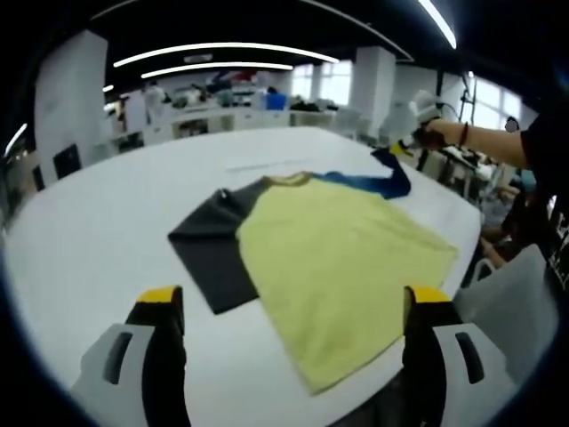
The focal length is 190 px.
depth from camera for point (330,57)
4.27 meters
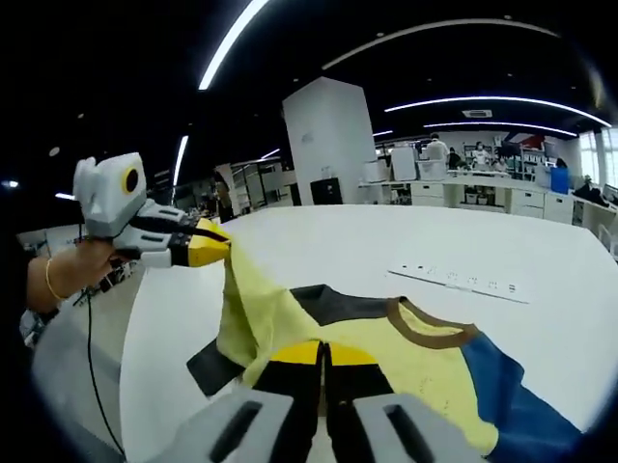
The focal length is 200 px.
depth from camera for point (180,337)
0.29 meters
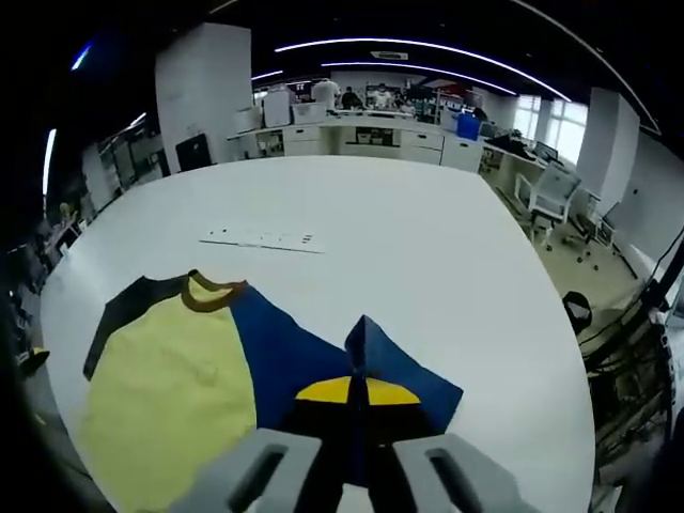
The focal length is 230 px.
depth from camera for point (468,249)
0.38 meters
